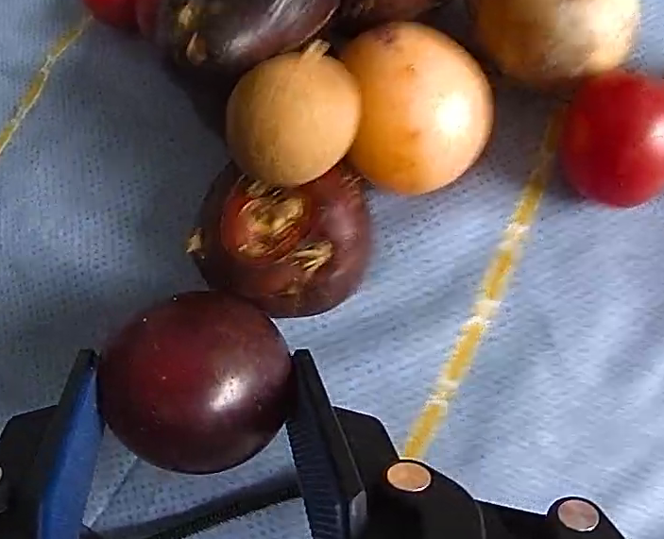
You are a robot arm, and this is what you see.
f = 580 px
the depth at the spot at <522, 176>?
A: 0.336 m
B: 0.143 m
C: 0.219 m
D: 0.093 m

B: 0.143 m

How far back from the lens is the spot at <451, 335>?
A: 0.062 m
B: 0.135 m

B: 0.135 m

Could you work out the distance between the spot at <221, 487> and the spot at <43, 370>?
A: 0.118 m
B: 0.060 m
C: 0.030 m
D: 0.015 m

B: 0.060 m

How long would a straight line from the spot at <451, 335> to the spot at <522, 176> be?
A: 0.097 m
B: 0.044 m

B: 0.044 m

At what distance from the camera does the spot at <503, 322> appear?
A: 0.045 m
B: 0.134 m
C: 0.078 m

B: 0.134 m

